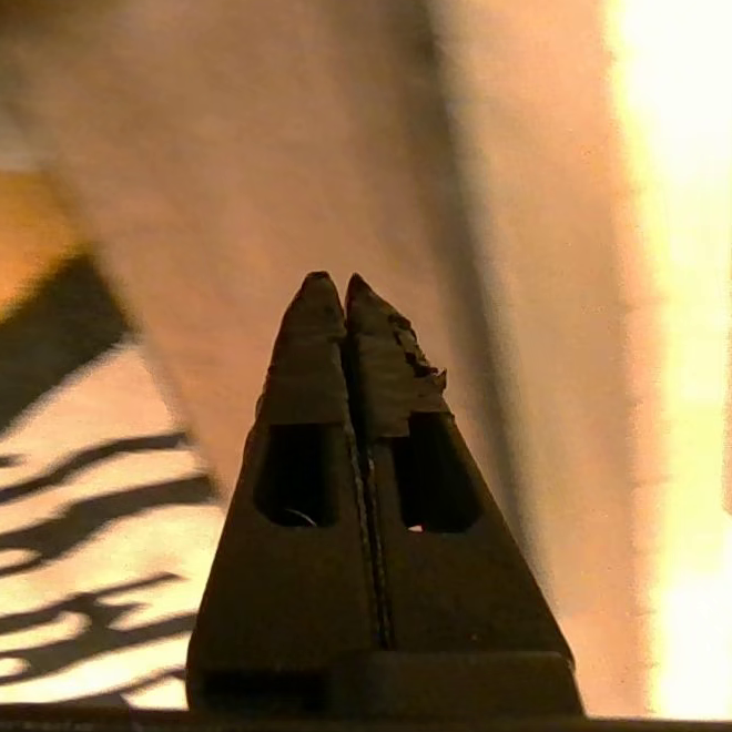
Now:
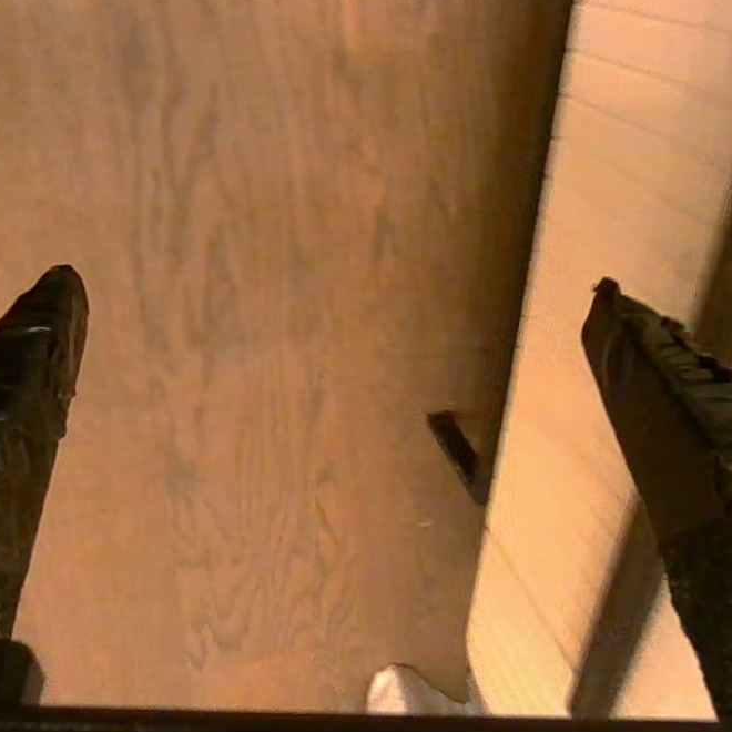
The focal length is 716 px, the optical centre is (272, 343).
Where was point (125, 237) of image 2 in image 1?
[355, 162]
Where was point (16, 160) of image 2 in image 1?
[257, 111]
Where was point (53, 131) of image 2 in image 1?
[284, 79]
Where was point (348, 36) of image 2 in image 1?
out of view
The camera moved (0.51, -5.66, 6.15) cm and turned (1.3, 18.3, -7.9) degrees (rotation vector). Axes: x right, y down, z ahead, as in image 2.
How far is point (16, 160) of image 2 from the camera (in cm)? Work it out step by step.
In image 1: (257, 111)
Lens distortion: small
Corrected for the turn = (257, 111) rotated by (-1.3, -18.3, 7.9) degrees = (54, 101)
Shift in y = 101 - 160 = -59 px
Pixels from centre = 101 - 343 = -242 px
Depth = (focal length × move down - pixels from centre × move ahead) / shift = (716 × (-5.66) - (-242) × 6.15) / (-59) = (-4052.56 - (-1488.3)) / (-59) = -2564.26 / (-59) = 43.5 cm
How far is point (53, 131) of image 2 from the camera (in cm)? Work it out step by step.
In image 1: (284, 79)
Lens distortion: small
Corrected for the turn = (284, 79) rotated by (-1.3, -18.3, 7.9) degrees = (87, 76)
Shift in y = 76 - 131 = -55 px
Pixels from centre = 76 - 343 = -267 px
Depth = (focal length × move down - pixels from centre × move ahead) / shift = (716 × (-5.66) - (-267) × 6.15) / (-55) = (-4052.56 - (-1642.05)) / (-55) = -2410.51 / (-55) = 43.8 cm
